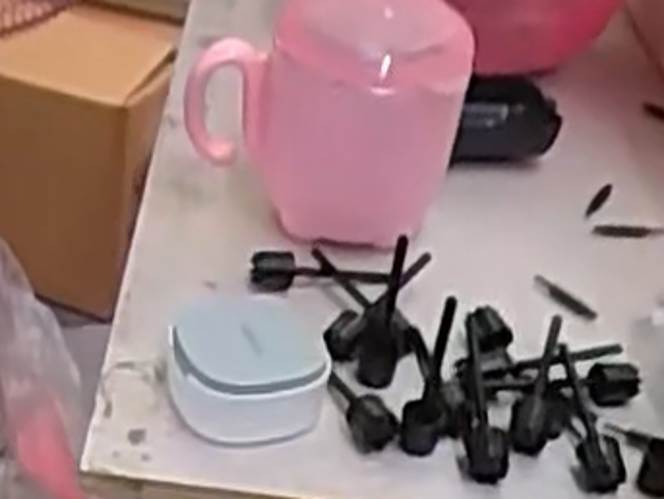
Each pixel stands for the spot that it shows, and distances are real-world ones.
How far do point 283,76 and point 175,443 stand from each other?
16.6 centimetres

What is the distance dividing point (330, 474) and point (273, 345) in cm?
5.0

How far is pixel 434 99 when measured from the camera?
21.26 inches

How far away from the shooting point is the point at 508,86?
26.79 inches

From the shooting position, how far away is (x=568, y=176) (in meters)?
0.644

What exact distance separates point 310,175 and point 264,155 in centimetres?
2.2

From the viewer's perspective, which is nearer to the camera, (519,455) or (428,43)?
(519,455)

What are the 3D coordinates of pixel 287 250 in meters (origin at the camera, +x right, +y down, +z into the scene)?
(-0.018, 0.000, 0.550)

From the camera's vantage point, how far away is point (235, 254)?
575 millimetres

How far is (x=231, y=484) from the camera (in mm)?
449

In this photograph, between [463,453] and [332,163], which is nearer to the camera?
[463,453]

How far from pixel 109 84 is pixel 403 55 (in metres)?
1.063

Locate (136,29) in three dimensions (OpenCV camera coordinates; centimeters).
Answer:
(-23.6, -26.5, 163.6)

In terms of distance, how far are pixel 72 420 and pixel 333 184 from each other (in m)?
0.563

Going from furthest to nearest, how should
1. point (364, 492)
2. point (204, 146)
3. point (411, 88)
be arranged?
point (204, 146) > point (411, 88) > point (364, 492)

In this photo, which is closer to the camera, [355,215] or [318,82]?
[318,82]

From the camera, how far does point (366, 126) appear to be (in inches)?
21.93

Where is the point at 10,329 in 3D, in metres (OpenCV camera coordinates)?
(-0.260, 0.064, 1.076)

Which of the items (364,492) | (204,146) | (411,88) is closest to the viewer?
(364,492)

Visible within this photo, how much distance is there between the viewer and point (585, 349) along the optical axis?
52.2 cm

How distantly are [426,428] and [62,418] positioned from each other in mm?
668

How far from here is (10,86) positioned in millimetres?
1586

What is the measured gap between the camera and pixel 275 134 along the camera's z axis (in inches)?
22.54
